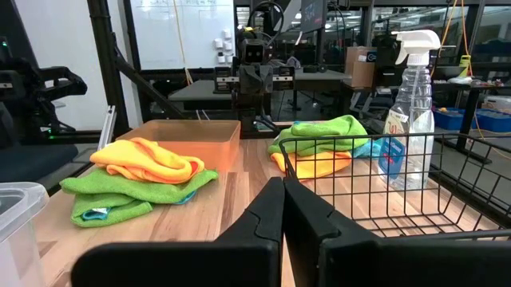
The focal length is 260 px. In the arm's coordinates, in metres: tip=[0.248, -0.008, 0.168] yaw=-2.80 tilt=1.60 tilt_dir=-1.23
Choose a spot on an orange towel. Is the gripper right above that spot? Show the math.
Orange towel: pixel (133, 158)
Spot straight below the gripper: below the image
Gap right in the image ≈ -0.231 m
Gap up in the image ≈ 0.325 m
Image right, in the arm's axes = (cos(yaw), sin(yaw)) = (cos(-2.80), sin(-2.80)) = (-0.942, -0.335)
Image up, in the arm's axes = (-sin(yaw), cos(yaw)) = (0.335, -0.942)
Move = gap right × image right + gap up × image up = -0.231 × (-0.942, -0.335) + 0.325 × (0.335, -0.942) = (0.326, -0.229) m
New position = tip + move = (0.248, -0.008) + (0.326, -0.229) = (0.574, -0.237) m
Length of the move = √(0.326² + (-0.229)²) = 0.398 m
Lined up (within 0.02 m)? 0.398 ≥ 0.02, so no
